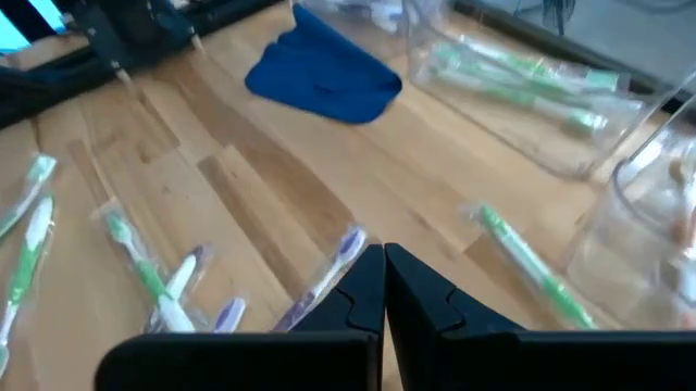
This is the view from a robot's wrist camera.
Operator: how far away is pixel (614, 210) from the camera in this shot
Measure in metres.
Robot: 0.303 metres or so.
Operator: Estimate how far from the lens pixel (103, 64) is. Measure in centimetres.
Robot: About 45.3 centimetres from the camera.
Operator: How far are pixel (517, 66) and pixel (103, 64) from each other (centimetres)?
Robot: Roughly 51.3 centimetres in a straight line.
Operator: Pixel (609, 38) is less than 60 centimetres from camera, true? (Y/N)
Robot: Y
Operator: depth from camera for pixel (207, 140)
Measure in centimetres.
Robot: It's 39.0 centimetres away.
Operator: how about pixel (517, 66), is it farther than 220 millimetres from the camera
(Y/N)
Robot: Y
